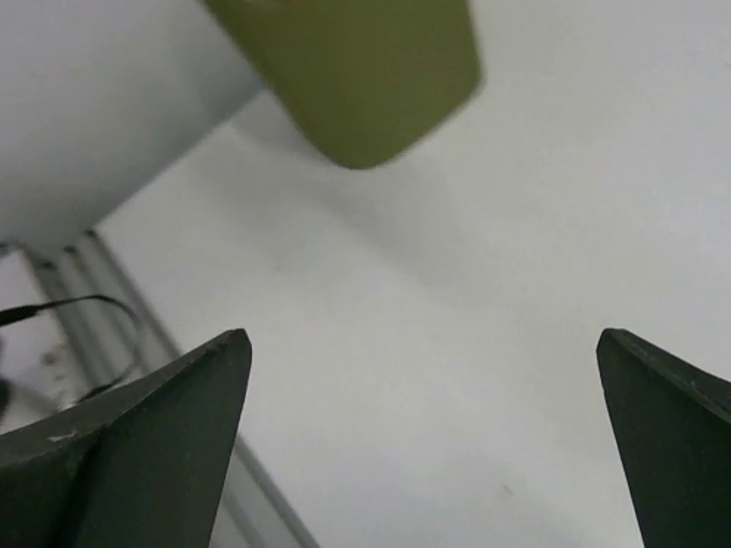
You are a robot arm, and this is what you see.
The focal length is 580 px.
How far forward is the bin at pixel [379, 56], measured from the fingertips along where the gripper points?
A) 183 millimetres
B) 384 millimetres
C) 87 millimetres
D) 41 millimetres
B
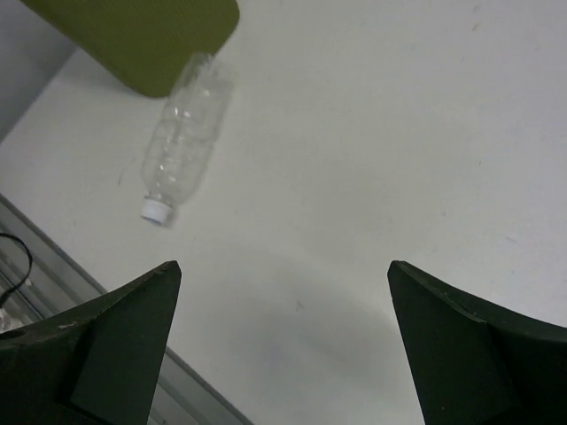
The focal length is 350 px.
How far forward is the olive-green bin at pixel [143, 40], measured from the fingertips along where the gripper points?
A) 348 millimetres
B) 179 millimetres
A
